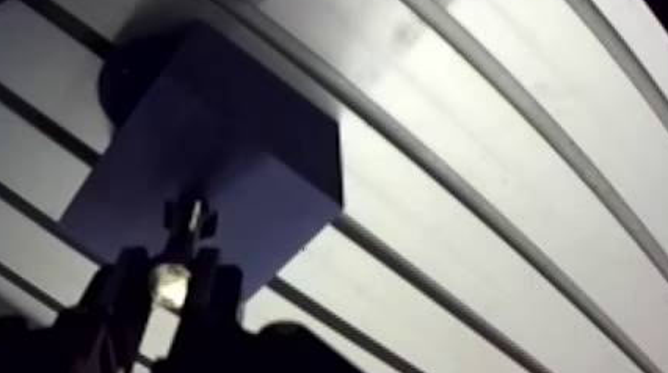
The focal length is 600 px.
- pixel (x=264, y=307) distance from lens (cm): 31.2
- pixel (x=574, y=54) z distance from camera (cm): 24.5
- depth reading for pixel (x=626, y=195) (cm): 28.0
